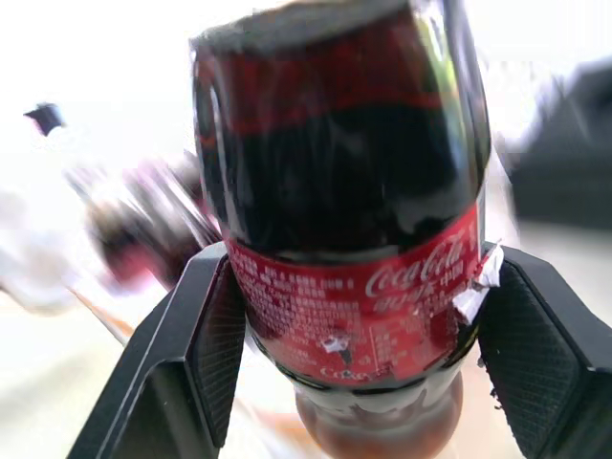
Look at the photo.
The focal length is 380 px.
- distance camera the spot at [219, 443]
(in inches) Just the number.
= 2.7
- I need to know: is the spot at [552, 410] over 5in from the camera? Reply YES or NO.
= NO
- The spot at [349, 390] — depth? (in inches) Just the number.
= 2.7
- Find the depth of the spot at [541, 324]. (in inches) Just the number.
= 2.5
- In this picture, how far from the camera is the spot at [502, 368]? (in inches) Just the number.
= 2.8
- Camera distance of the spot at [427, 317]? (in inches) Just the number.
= 2.5
